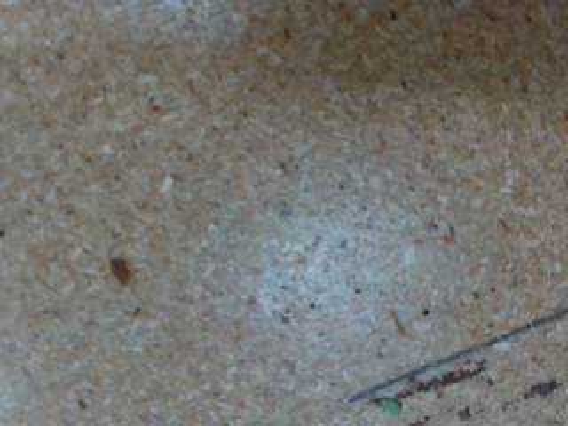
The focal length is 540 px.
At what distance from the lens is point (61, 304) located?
0.102 m

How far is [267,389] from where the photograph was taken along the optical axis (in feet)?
0.336

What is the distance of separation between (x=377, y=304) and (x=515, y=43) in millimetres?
52

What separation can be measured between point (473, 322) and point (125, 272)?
0.212ft

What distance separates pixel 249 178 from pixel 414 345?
0.043 metres

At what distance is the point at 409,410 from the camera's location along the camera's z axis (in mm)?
102

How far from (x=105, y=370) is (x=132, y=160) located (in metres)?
0.040

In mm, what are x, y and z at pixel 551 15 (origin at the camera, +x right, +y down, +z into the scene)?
(44, -33, 93)

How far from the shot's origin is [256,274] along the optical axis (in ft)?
0.329

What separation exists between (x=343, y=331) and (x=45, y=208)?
59 mm

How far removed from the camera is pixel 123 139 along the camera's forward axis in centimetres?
9.9

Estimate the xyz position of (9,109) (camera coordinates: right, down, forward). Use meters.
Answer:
(-0.051, -0.018, 0.099)

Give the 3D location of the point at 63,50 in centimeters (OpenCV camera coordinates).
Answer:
(-4.1, -2.9, 9.8)

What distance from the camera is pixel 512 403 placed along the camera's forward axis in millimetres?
101

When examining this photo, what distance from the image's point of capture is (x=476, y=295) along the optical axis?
0.324ft

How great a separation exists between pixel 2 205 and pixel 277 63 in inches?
2.24

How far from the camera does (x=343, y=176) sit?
0.320ft

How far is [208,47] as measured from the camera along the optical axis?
0.316ft
